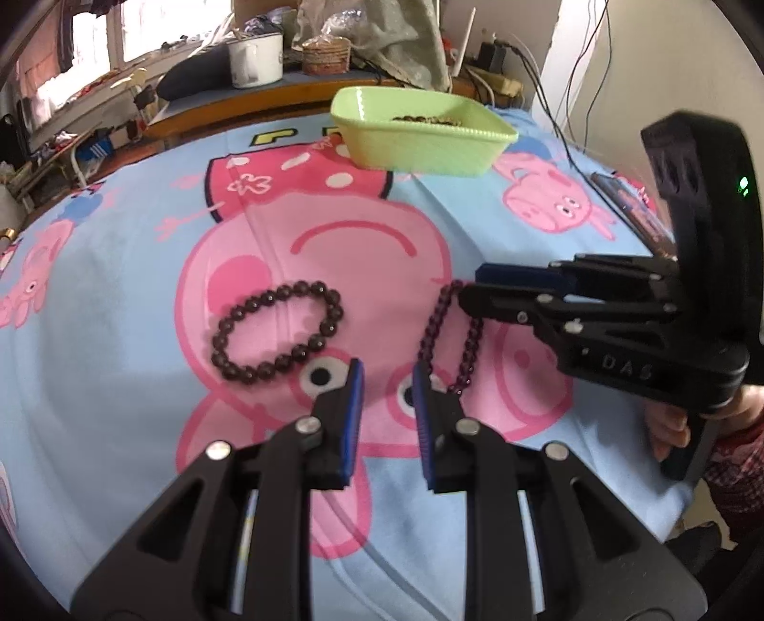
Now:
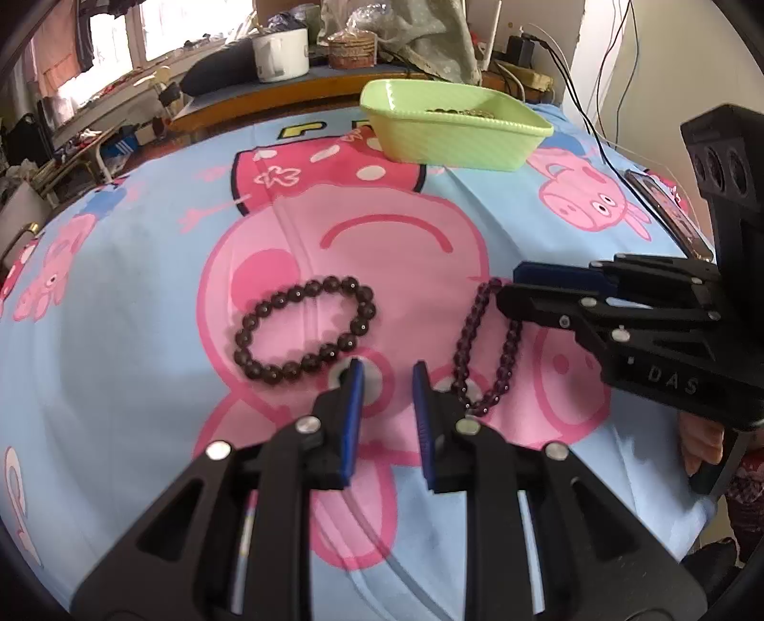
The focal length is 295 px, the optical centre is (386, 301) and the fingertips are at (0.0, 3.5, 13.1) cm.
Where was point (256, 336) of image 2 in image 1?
[232, 339]
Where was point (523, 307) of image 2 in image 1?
[483, 305]
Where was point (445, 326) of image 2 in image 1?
[409, 325]
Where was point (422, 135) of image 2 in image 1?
[390, 143]
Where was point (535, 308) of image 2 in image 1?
[494, 306]
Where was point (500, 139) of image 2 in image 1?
[465, 146]
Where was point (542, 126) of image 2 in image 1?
[507, 133]
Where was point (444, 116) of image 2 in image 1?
[411, 125]
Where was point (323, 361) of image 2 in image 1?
[295, 361]
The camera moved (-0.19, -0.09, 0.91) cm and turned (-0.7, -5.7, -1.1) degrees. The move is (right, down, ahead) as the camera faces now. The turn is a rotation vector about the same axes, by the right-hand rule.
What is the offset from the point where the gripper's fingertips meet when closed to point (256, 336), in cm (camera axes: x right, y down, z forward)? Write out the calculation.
In image 1: (232, 339)
Lens distortion: too large to triangulate
Depth: about 13.5 cm
Right of the camera: about -6.5 cm
Down from the camera: about 1.7 cm
From the fingertips = (right, down, depth) - fingertips = (-6.5, 1.7, 13.5) - (0.0, 3.5, 13.1) = (-6.5, -1.8, 0.4) cm
Between the fingers? no
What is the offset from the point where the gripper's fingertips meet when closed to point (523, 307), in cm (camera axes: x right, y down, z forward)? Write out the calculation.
In image 1: (483, 305)
Lens distortion: small
Without the rotation = (483, 305) rotated by (0.7, 5.7, 1.1) degrees = (517, 304)
Disparity in x = 517 - 523 = -6 px, too small to triangulate
Depth: about 13.1 cm
Right of the camera: about 6.6 cm
Down from the camera: about 0.3 cm
From the fingertips = (right, down, depth) - fingertips = (6.6, 0.3, 13.1) - (0.0, 3.5, 13.1) = (6.6, -3.2, 0.0) cm
Between the fingers? no
